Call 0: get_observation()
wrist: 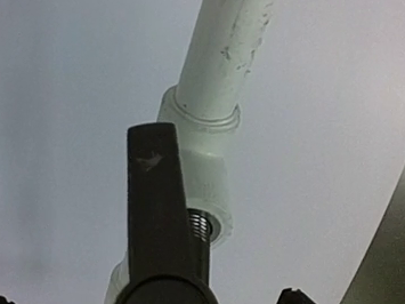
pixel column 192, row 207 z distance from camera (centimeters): 14.4
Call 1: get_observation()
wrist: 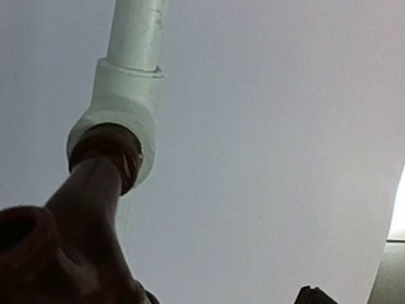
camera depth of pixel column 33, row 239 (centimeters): 6.9
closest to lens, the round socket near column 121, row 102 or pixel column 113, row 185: pixel column 113, row 185
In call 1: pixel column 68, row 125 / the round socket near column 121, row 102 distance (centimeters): 40.0
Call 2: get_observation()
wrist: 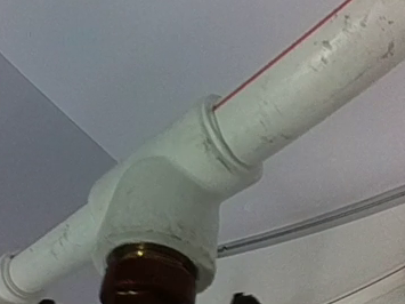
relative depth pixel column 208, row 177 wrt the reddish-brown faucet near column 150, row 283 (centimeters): 2.2
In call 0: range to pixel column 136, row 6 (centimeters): 47.0
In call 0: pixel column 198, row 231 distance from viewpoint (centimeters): 14.5
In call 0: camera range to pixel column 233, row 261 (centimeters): 69.0
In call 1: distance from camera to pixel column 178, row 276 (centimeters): 60.9
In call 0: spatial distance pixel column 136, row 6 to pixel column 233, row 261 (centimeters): 46.1
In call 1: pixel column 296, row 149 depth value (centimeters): 62.1
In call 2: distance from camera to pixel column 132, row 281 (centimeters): 10.6
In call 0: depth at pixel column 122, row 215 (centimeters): 60.0
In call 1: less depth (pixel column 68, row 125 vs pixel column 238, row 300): pixel column 68, row 125
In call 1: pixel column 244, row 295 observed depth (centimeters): 64.2
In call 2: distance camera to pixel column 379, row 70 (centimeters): 10.6
